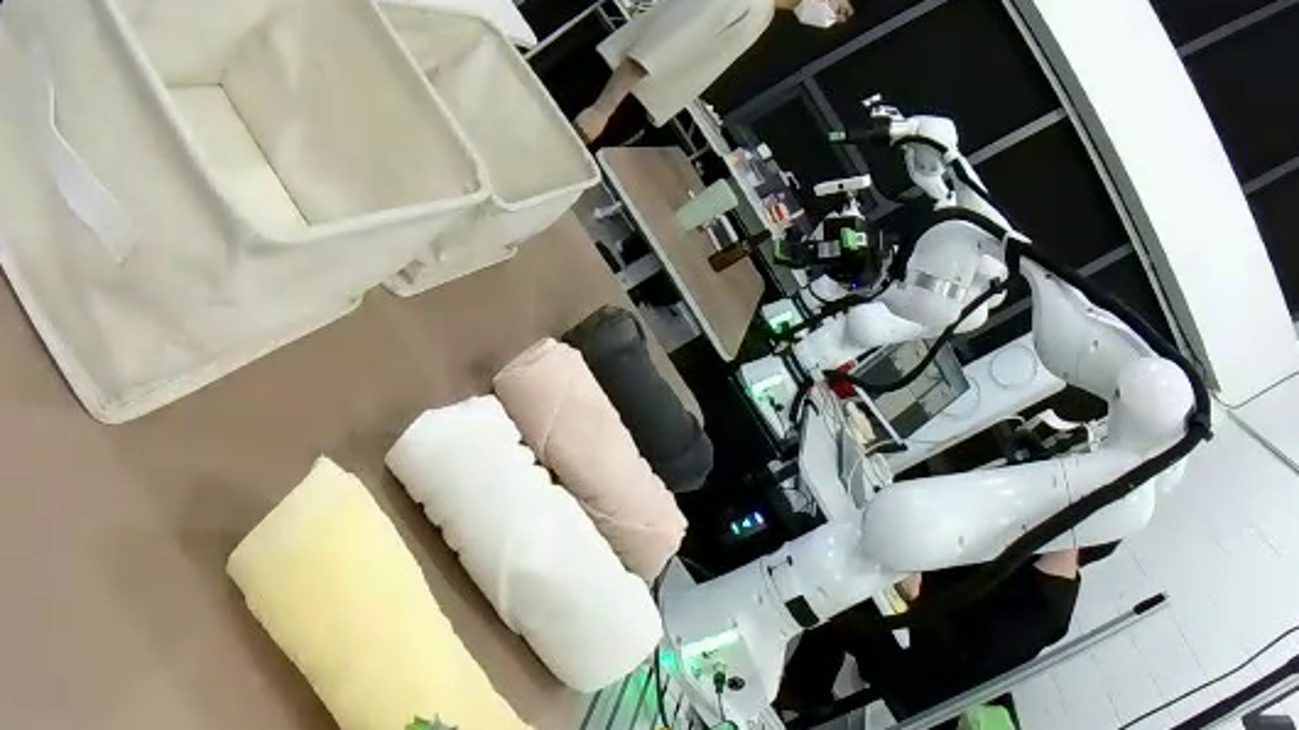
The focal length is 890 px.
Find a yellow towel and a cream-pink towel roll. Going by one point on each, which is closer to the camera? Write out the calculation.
Yellow towel: at (332, 576), depth ≈ 37.4 cm
Cream-pink towel roll: at (564, 417), depth ≈ 70.4 cm
Comparison: 37.4 < 70.4
Closer to the camera: yellow towel
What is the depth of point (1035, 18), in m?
3.86
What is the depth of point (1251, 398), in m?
4.35
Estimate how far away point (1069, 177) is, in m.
4.32
